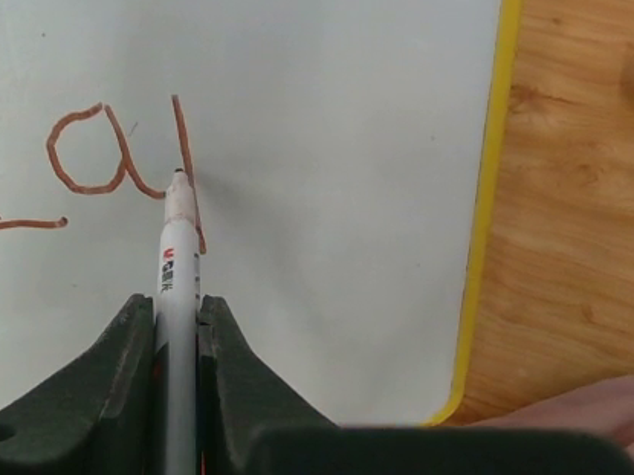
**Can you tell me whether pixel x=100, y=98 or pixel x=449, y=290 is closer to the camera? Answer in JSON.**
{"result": "pixel x=100, y=98"}

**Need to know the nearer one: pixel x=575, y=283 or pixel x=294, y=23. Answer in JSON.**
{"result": "pixel x=294, y=23"}

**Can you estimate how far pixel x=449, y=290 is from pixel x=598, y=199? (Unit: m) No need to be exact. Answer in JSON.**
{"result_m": 0.17}

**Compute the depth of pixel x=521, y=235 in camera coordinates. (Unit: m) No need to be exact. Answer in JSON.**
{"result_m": 0.37}

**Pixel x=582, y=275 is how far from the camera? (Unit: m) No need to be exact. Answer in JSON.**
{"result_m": 0.37}

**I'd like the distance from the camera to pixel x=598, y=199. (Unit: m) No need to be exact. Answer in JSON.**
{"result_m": 0.38}

